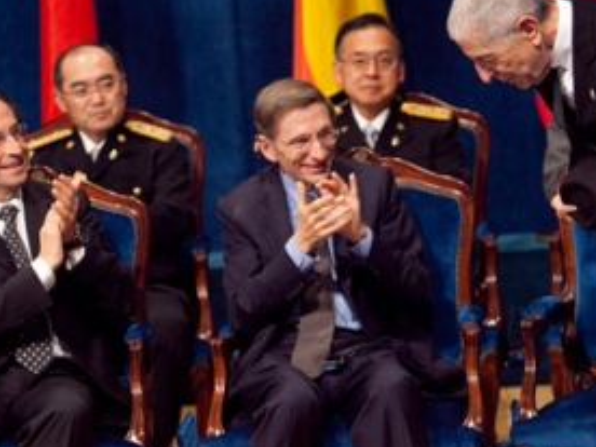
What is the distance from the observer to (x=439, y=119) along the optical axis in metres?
13.8

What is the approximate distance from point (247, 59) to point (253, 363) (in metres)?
5.65

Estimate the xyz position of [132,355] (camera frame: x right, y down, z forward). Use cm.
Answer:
(-44, 35, 1149)

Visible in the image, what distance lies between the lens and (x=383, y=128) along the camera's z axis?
13.9 meters

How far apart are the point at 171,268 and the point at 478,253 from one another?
1159mm

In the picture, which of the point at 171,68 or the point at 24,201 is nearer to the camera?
the point at 24,201

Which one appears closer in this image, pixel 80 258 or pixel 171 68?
pixel 80 258

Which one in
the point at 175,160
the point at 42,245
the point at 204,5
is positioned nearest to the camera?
the point at 42,245

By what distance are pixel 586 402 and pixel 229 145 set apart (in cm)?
609

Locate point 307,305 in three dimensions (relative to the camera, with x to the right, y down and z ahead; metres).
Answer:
(0.03, 0.21, 11.24)

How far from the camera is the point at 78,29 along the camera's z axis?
52.4ft

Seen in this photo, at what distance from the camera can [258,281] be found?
36.0ft

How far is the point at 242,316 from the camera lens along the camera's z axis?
11.0m

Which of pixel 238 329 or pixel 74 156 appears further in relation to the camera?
pixel 74 156

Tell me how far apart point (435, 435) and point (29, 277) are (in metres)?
1.12

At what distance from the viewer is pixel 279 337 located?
1125 centimetres

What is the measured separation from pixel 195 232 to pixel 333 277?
289cm

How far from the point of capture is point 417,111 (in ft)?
45.5

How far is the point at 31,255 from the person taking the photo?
11504mm

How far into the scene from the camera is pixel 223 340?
37.5 feet

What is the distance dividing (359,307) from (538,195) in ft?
18.4

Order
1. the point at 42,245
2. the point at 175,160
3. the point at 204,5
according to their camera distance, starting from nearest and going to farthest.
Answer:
the point at 42,245
the point at 175,160
the point at 204,5

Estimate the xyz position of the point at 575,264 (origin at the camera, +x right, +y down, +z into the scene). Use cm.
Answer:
(76, 11, 1195)
